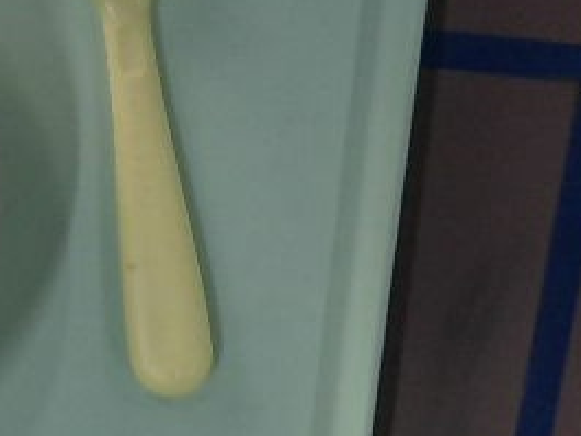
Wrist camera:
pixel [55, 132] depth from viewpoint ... 26.6 cm
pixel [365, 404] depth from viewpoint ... 26.2 cm
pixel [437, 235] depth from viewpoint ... 27.4 cm
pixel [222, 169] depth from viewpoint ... 26.9 cm
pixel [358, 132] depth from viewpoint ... 26.8 cm
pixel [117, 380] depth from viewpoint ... 27.0 cm
